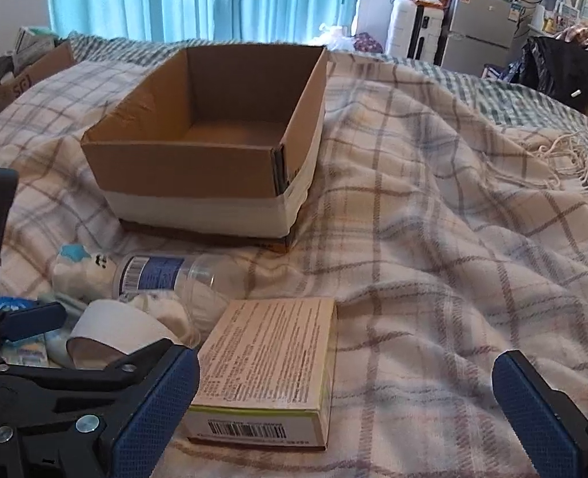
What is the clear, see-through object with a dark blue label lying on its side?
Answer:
A plastic bottle
Need depth of the plaid blanket located at column 463, row 265 from the camera.
Answer:
22.4 centimetres
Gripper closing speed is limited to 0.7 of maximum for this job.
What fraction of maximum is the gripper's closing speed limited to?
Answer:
0.7 of maximum
If you measured straight from the spot at column 257, row 425 to the spot at column 282, row 162 with a ruler, what would you get?
Answer:
16.4 centimetres
How far back from the lens is the spot located at column 274, row 367?
Answer:
16.5 centimetres
Estimate the distance that separates the plaid blanket located at column 463, row 265 and the spot located at column 274, row 367.
Answer:
14.7 centimetres
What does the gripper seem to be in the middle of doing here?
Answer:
Probably sorting items into a box
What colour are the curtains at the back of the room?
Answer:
The curtains are turquoise blue.
